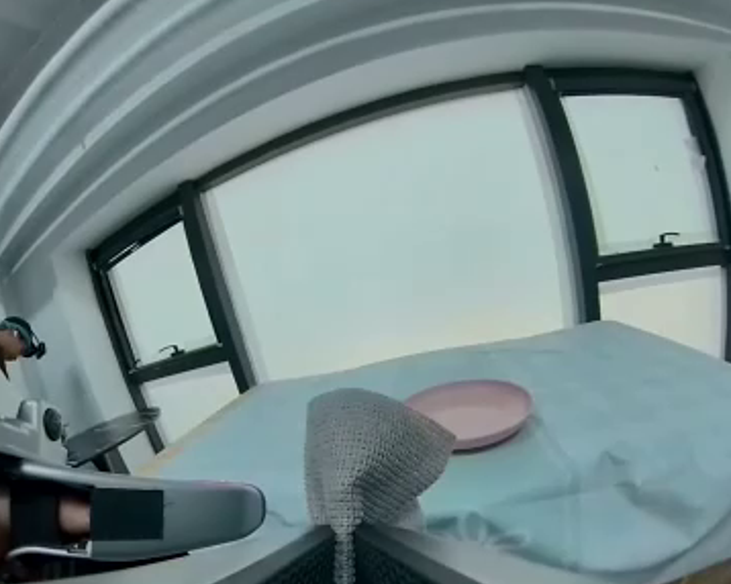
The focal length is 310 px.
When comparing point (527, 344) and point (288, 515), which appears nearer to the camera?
point (288, 515)

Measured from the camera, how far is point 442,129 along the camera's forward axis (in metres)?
1.331

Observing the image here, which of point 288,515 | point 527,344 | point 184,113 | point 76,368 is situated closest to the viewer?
point 288,515

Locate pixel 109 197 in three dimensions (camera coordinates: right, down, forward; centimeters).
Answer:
(-123.4, -54.4, 128.0)

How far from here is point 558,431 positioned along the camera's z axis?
0.397 m

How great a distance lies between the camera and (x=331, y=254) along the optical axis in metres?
1.454

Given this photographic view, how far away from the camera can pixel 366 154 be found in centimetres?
139.7

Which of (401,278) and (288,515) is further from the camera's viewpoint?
(401,278)

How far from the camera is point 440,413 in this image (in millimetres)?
551

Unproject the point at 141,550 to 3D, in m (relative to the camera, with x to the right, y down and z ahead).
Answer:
(-0.078, 0.083, 0.065)

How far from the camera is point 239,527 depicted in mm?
99

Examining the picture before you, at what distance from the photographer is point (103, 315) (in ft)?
5.407

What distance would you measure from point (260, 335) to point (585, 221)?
5.182 feet

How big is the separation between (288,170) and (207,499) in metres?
1.558

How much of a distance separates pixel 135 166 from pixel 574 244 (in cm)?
192.9

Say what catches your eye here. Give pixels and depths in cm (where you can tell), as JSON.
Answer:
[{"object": "plate", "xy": [470, 411], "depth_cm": 53.2}, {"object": "grey mesh cloth", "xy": [366, 454]}]

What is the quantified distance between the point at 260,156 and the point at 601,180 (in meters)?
1.500

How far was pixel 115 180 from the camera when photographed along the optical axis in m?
1.272
